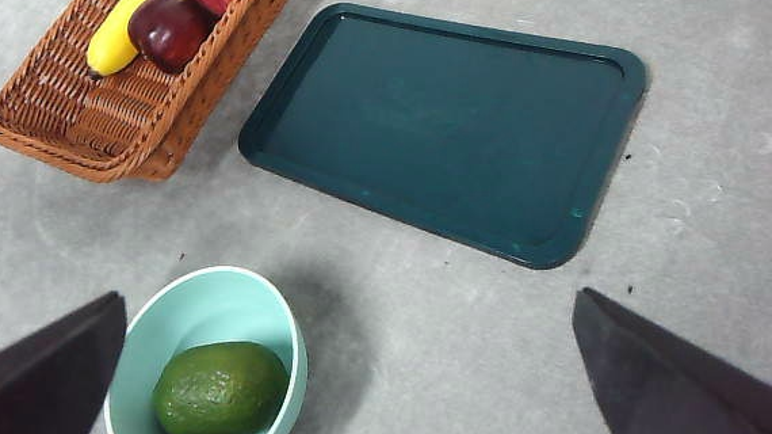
* **L/R of the flat dark green tray at (447, 124) w.r.t. gripper:** right
* **end effector advance needed to reach the flat dark green tray at (447, 124):** 30.5 centimetres
